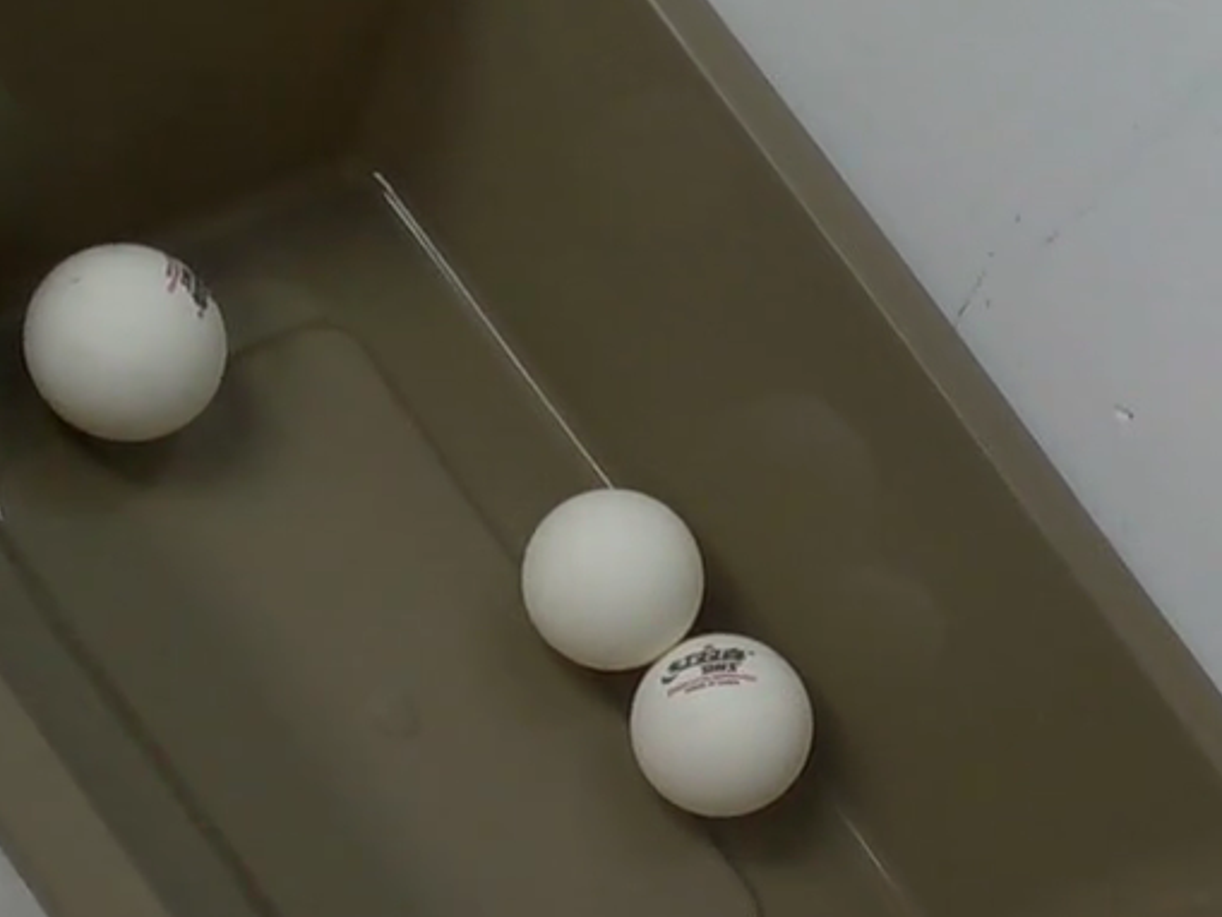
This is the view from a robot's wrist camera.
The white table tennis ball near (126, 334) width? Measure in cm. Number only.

3.9

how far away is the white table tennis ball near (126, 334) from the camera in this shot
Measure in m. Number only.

0.436

